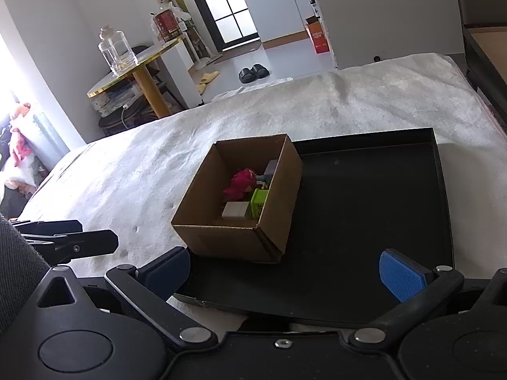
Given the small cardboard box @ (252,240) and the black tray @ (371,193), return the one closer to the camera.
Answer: The small cardboard box is closer to the camera.
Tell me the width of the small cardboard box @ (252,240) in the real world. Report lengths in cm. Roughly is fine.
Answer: I'd estimate 17 cm.
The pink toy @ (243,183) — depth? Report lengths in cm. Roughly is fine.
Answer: 48 cm or so.
